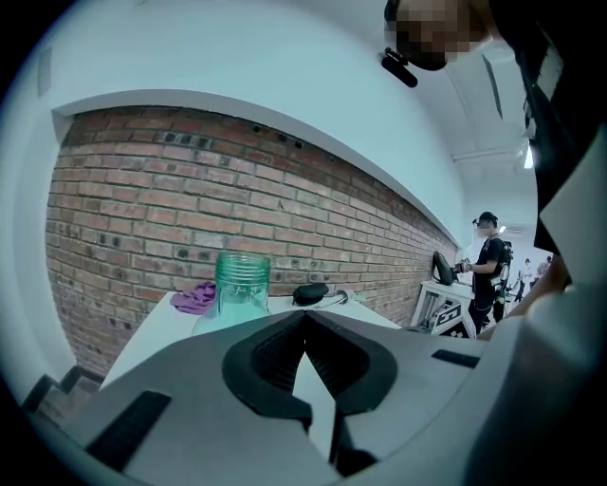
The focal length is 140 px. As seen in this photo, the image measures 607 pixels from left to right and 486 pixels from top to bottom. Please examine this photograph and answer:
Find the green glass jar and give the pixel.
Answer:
(242, 282)

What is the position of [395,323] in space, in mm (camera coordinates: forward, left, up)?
(1159, -921, -800)

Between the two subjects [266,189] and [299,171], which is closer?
[266,189]

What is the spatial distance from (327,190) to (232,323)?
0.646 m

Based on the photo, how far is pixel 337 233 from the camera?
699 mm

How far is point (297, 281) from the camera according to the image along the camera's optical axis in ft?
2.050

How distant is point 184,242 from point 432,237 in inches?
85.47

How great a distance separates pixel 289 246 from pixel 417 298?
1.720 m

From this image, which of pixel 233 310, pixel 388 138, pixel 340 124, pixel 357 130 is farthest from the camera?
pixel 388 138

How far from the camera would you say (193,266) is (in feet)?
1.433

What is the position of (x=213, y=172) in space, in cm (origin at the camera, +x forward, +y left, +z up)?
(43.5, 32.0, 25.3)

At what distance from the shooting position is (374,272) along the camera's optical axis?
87.0 cm

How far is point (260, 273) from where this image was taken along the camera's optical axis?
0.491 ft

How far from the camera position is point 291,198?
1.892 ft

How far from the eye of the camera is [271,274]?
22.44 inches

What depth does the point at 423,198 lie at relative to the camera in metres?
0.873

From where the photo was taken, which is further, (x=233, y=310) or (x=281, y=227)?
(x=281, y=227)

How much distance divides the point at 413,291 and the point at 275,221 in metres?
1.593
